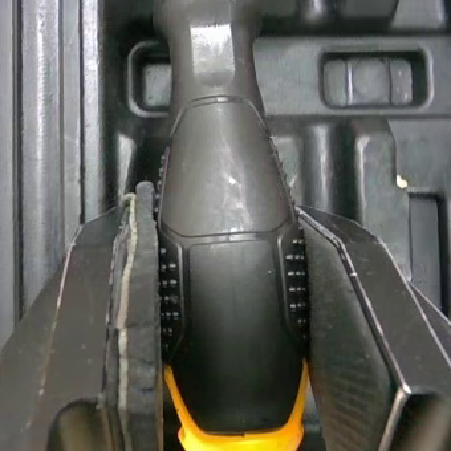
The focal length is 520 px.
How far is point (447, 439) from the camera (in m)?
0.054
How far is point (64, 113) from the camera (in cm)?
10.4
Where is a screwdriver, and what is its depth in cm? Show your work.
Position in the image: (226, 280)
Edges: (158, 182), (282, 176)
Size in the image = sqrt((282 - 158)^2 + (182 - 176)^2) = 124 px
Actual size ≈ 2.0 cm
Depth = focal length * actual size / size in the image = 520 * 2.0 / 124 = 8.4 cm
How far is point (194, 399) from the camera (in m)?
0.079
